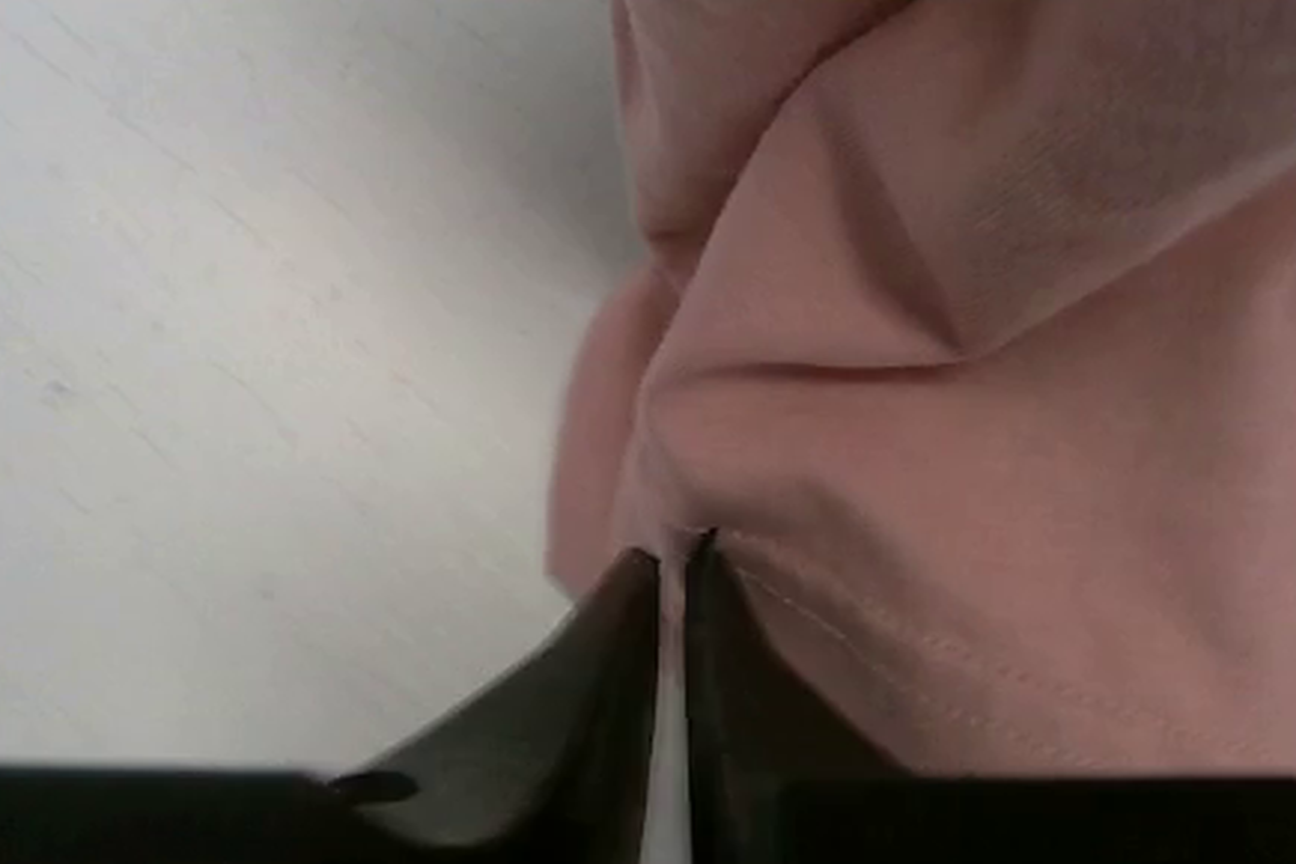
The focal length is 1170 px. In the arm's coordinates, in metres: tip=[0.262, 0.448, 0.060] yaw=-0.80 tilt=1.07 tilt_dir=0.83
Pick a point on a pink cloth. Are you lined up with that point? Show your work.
Pink cloth: pixel (1148, 111)
Going straight down, the gripper lands at: (672, 579)
Offset right in the image ≈ 0.048 m
Offset up in the image ≈ 0.033 m
Image right, in the arm's axes = (cos(yaw), sin(yaw)) = (cos(-0.80), sin(-0.80)) = (0.697, -0.717)
Image up, in the arm's axes = (-sin(yaw), cos(yaw)) = (0.717, 0.697)
Move = offset right × image right + offset up × image up = 0.048 × (0.697, -0.717) + 0.033 × (0.717, 0.697) = (0.057, -0.011) m
New position = tip + move = (0.262, 0.448) + (0.057, -0.011) = (0.319, 0.437) m
Length of the move = √(0.057² + (-0.011)²) = 0.058 m
Lined up (within 0.02 m)? 0.058 ≥ 0.02, so no
